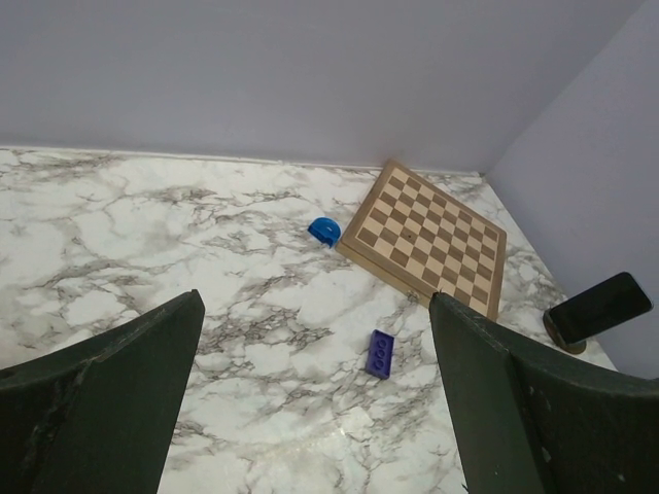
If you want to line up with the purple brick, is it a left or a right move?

Right

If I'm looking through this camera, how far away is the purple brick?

0.555m

